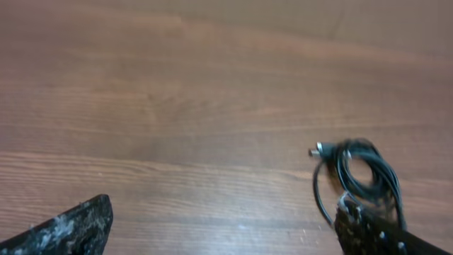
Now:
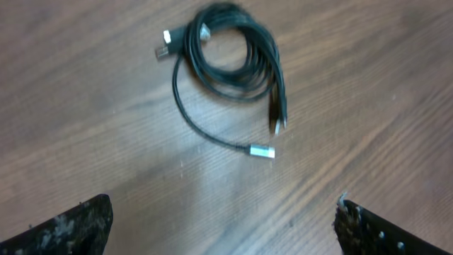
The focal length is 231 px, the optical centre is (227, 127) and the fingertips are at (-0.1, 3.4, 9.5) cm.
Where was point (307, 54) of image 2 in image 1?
[422, 203]
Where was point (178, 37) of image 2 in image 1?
[327, 149]
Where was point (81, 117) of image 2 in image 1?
[251, 164]
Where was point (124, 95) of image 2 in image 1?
[280, 164]
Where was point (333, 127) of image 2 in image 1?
out of view
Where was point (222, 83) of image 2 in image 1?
[362, 195]
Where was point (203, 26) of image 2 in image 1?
[348, 151]
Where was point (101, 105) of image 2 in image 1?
[265, 163]
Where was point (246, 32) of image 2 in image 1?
[373, 165]
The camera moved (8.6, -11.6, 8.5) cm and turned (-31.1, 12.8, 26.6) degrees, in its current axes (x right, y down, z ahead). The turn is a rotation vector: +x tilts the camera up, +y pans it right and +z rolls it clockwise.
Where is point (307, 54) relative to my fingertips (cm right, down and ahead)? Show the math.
Match in image 1: (422, 203)
Lens distortion: small
Without the rotation = (422, 203) rotated by (31.1, -12.8, -26.6) degrees = (341, -1)
Disparity in y = -1 − 54 = -55 px
Pixels from centre = -1 − 127 = -128 px
Depth = (focal length × move down − pixels from centre × move ahead) ÷ disparity = (231 × (-11.6) − (-128) × 8.5) ÷ (-55) = (-2679.6 − (-1088)) ÷ (-55) = -1591.6 ÷ (-55) = 28.9 cm
Right of the camera = (x − centre x) × depth ÷ focal length = (307 − 227) × 28.9 ÷ 231 = 10.0 cm
Down from the camera = (y − centre y) × depth ÷ focal length = (54 − 127) × 28.9 ÷ 231 = -9.1 cm
Offset = (right, down, depth) − fingertips = (10.0, -9.1, 28.9) − (-0.1, 3.4, 9.5) = (10.1, -12.5, 19.4) cm
Between the fingers? no
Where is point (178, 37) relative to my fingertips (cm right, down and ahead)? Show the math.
Match in image 1: (327, 149)
Lens distortion: small
Without the rotation = (327, 149) rotated by (31.1, -12.8, -26.6) degrees = (249, -18)
Disparity in x = 249 − 178 = 71 px
Pixels from centre = 249 − 227 = 22 px
Depth = (focal length × move right − pixels from centre × move ahead) ÷ disparity = (231 × 8.6 − 22 × 8.5) ÷ 71 = (1986.6 − 187) ÷ 71 = 1799.6 ÷ 71 = 25.3 cm
Right of the camera = (x − centre x) × depth ÷ focal length = (178 − 227) × 25.3 ÷ 231 = -5.4 cm
Down from the camera = (y − centre y) × depth ÷ focal length = (37 − 127) × 25.3 ÷ 231 = -9.9 cm
Offset = (right, down, depth) − fingertips = (-5.4, -9.9, 25.3) − (-0.1, 3.4, 9.5) = (-5.3, -13.3, 15.8) cm
Between the fingers? no
